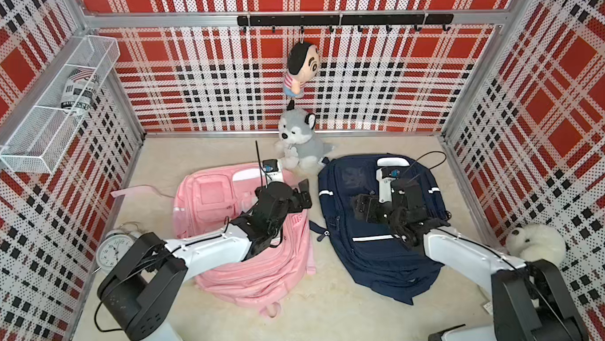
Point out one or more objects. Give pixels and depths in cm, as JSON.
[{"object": "black-haired hanging doll", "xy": [304, 57], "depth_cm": 92.0}]
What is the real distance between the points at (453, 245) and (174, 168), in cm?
87.8
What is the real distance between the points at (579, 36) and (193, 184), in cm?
103.7
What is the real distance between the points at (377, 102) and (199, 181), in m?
0.70
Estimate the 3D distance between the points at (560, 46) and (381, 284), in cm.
72.1
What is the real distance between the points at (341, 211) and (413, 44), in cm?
56.4
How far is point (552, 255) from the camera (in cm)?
73.0
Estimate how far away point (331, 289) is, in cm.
86.8
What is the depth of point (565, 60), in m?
0.77
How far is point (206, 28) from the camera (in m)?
0.96
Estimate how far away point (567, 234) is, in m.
0.77
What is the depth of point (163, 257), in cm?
49.8
